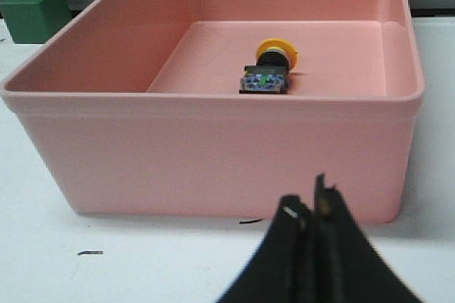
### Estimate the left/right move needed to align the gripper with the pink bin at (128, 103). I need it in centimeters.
10.0 left

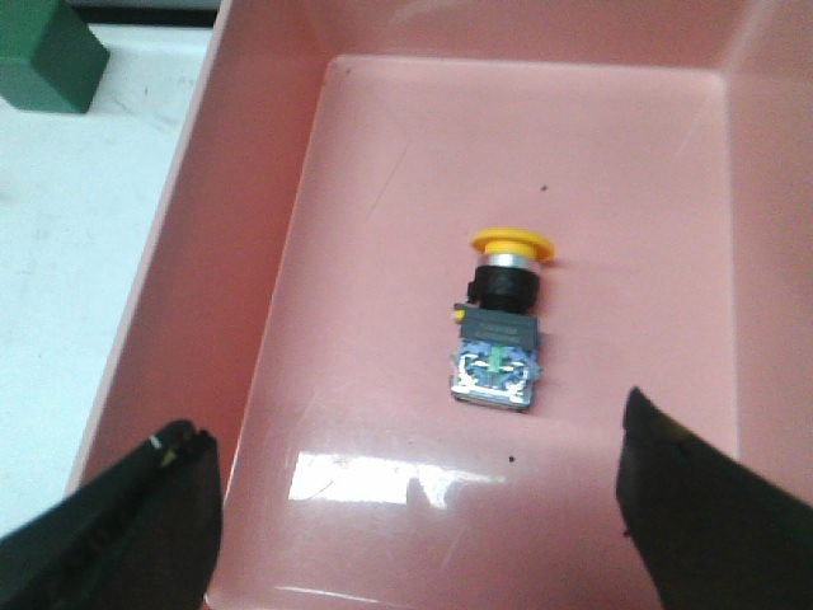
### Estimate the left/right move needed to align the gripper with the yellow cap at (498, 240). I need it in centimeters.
4.0 right

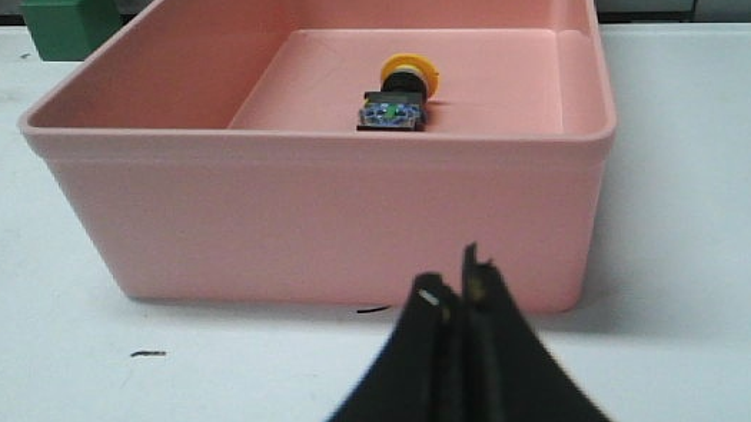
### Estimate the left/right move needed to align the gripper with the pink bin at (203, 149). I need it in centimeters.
9.9 left

